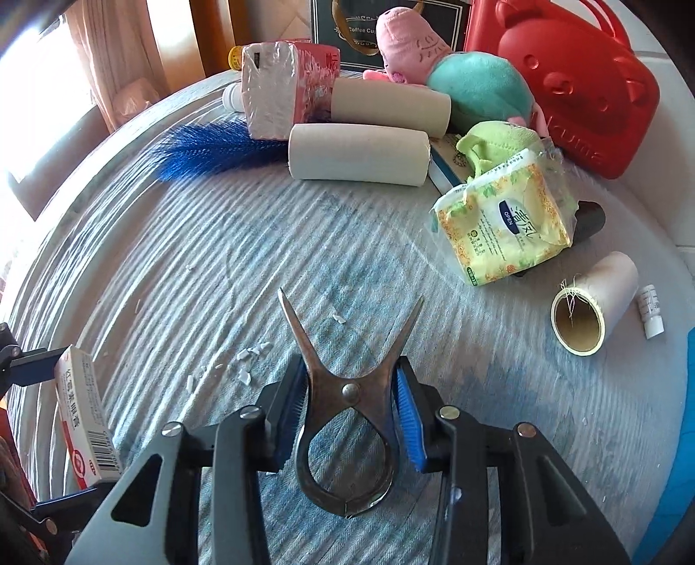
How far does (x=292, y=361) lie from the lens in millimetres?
112

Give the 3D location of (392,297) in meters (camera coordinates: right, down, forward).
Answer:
(0.027, 0.001, 0.154)

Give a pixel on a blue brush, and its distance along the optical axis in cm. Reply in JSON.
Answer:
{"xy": [212, 148], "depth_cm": 20.5}

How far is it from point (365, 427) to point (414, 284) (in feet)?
0.286

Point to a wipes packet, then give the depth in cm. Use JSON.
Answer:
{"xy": [504, 222], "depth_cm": 12.5}

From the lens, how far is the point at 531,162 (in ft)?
0.346

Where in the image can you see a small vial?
(651, 311)

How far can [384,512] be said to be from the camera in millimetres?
99

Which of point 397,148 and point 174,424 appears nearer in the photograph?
point 174,424

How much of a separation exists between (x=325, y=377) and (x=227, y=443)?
2.15 inches

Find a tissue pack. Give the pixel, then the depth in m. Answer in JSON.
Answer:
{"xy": [277, 83], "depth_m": 0.153}

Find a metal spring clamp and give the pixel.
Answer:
(347, 417)

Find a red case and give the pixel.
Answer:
[573, 83]

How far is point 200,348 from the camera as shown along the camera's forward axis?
139mm

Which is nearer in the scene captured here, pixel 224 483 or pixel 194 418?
pixel 224 483

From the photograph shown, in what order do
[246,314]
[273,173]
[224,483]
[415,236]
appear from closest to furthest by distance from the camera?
[224,483] < [246,314] < [415,236] < [273,173]

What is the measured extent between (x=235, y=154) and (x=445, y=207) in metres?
0.195

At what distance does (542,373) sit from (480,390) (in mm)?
49

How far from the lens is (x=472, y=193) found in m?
0.128

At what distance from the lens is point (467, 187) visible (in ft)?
0.419

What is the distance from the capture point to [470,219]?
5.34 inches

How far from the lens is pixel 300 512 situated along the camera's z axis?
99mm

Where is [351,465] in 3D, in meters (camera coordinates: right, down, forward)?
(0.002, 0.083, 0.112)
